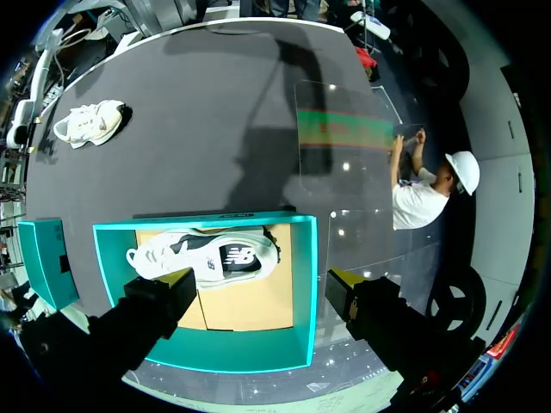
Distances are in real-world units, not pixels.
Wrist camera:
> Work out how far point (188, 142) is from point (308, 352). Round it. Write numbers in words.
nineteen inches
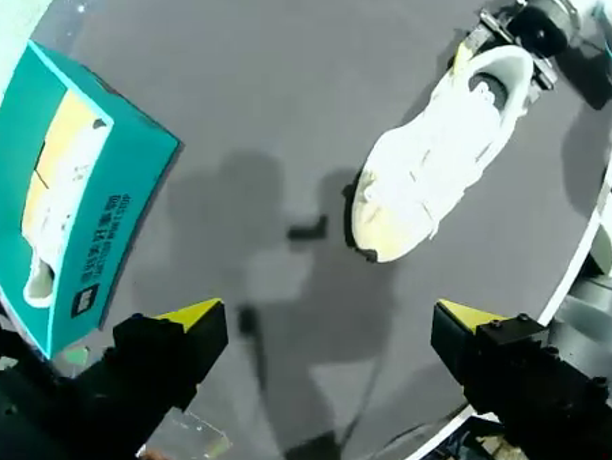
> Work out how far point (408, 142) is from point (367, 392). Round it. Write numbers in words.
fourteen inches
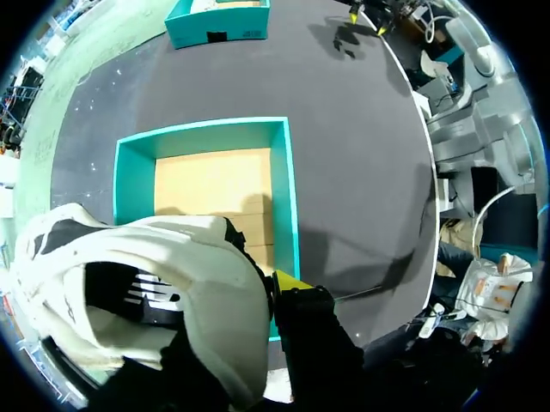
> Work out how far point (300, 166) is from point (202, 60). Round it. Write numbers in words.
seventeen inches
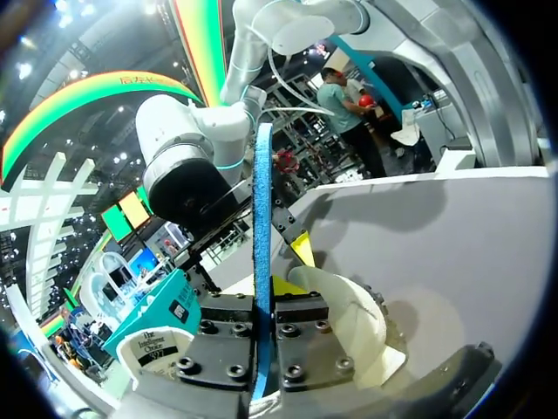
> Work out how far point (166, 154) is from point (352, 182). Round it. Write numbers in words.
twenty-three inches
